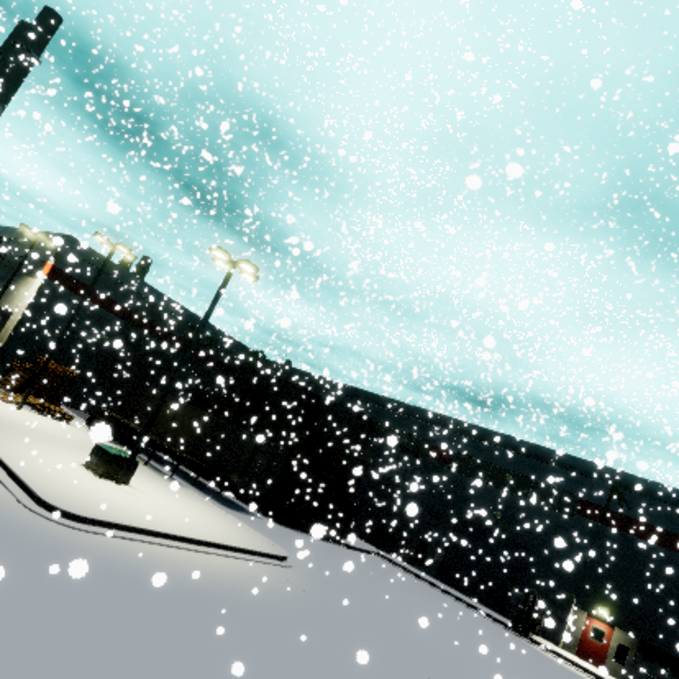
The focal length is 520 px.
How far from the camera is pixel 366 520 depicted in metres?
40.3

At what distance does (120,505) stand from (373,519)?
1039 inches

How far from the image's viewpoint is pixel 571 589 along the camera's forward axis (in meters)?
30.7

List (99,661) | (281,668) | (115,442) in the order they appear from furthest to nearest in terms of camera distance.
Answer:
(115,442) > (281,668) > (99,661)

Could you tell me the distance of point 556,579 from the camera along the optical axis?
31.5 metres

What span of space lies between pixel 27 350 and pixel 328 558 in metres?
25.9

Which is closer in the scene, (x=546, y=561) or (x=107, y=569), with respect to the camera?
(x=107, y=569)

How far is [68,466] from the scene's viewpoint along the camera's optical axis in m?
19.2

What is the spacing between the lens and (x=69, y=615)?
30.2ft

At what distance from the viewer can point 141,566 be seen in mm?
13249

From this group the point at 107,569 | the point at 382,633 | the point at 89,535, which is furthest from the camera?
the point at 382,633

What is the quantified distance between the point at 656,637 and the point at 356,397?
2582 cm

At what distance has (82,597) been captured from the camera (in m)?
10.1

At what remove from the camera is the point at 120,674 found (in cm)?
810

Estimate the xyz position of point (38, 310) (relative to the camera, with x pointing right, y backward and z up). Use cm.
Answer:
(-2096, -3689, 195)

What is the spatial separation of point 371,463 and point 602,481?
16860 millimetres

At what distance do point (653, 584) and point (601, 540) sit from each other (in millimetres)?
3315

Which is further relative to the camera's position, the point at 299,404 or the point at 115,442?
the point at 299,404

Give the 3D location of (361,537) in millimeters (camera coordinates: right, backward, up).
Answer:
(1714, -39959, -15155)

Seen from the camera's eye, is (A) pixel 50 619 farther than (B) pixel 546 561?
No

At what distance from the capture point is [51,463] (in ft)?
60.9

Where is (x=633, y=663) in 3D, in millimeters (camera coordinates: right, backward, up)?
(15879, -27942, -17494)

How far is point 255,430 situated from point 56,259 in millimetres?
18456
